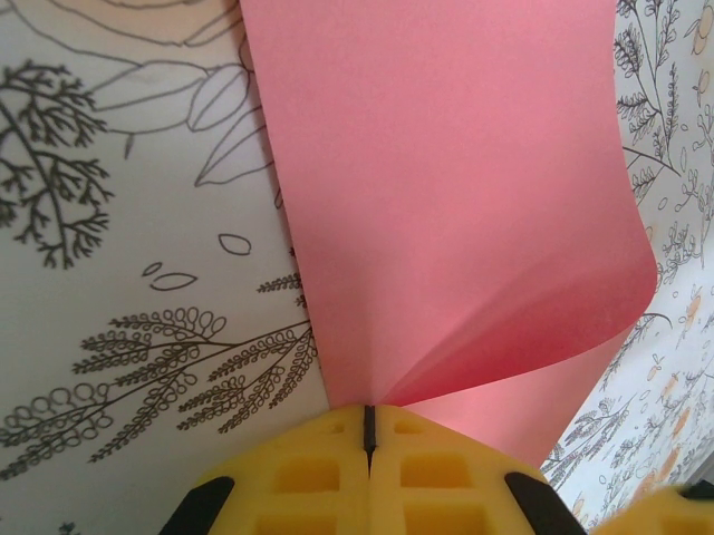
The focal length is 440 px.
Query: Where along the depth axis is point 209,247, counting from the camera?
Result: 2.5 in
Query: How far away from the viewer does point 301,30 sit?
Result: 2.4 in
Query: Which one is closer up, point 482,247 or point 418,113?
Result: Point 418,113
